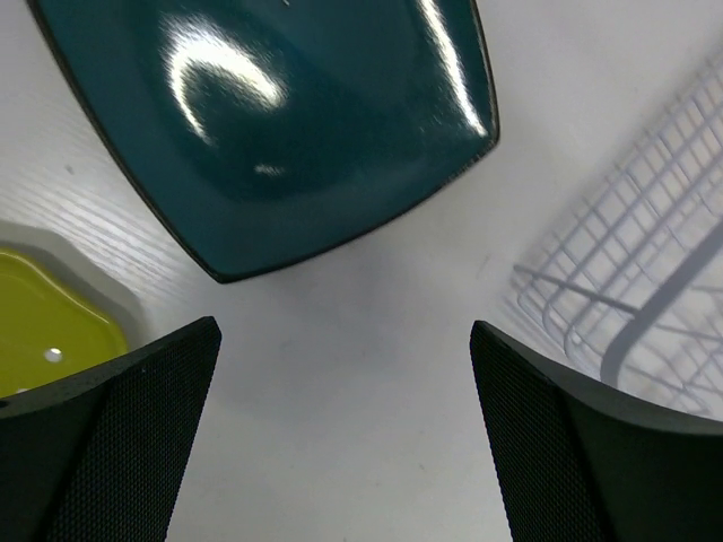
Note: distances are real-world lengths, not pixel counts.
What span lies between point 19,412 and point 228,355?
18.7cm

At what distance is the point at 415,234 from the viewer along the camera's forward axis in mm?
263

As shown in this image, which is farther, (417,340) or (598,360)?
(598,360)

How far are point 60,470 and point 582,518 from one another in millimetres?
88

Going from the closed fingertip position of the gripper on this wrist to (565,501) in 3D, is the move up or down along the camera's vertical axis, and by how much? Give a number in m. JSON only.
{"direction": "down", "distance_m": 0.024}

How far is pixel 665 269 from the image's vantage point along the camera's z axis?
0.319m

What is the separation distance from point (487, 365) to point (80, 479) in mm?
102

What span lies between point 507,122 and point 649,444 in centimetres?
23.4

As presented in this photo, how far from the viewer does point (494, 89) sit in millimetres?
231

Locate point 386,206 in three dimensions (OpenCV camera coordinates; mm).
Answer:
(14, -36, 233)

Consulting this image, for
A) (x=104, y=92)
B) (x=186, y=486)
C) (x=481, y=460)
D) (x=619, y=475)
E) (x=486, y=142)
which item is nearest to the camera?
(x=619, y=475)

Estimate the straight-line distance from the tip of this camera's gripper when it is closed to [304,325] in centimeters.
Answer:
11.6

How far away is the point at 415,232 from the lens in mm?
262

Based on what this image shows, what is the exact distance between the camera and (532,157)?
10.54 inches

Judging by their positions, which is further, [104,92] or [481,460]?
[481,460]

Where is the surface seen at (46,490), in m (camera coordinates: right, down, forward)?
(-0.050, 0.035, 0.070)

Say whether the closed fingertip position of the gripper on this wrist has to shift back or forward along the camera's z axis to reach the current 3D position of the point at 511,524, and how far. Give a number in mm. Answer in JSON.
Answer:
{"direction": "back", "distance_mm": 39}

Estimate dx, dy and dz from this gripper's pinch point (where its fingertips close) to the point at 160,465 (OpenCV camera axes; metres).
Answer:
(-0.043, 0.030, -0.041)

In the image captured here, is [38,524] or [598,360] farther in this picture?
[598,360]

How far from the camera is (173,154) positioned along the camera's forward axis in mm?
203

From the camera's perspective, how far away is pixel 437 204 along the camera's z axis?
0.261 m

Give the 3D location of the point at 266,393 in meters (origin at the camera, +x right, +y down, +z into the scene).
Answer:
(-0.057, 0.072, 0.267)

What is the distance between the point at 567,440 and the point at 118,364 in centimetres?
9.6

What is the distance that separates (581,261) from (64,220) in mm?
307

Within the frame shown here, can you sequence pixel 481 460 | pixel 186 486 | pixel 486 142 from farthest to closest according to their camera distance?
pixel 481 460 > pixel 186 486 > pixel 486 142

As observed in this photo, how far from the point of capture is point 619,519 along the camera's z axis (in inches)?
2.61

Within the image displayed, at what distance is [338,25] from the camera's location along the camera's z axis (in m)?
0.208
